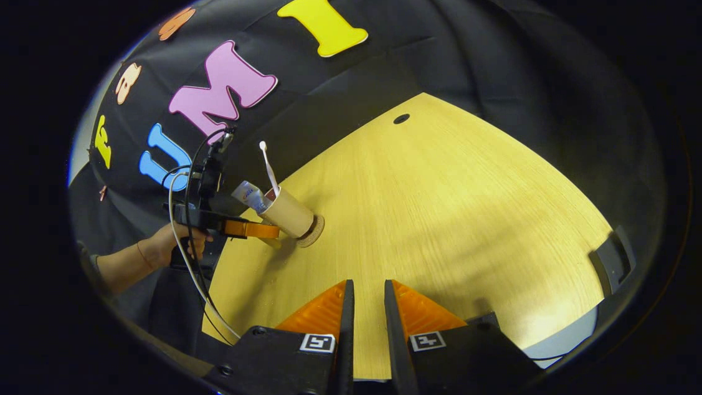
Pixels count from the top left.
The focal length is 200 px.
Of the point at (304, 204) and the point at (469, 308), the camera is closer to the point at (469, 308).
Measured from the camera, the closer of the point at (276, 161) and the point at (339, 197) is the point at (339, 197).
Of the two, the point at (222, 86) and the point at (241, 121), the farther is the point at (241, 121).
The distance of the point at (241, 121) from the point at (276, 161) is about 22.7 centimeters.
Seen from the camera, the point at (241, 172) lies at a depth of 72.2 centimeters.
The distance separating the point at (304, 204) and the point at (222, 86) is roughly 52.2 centimeters.
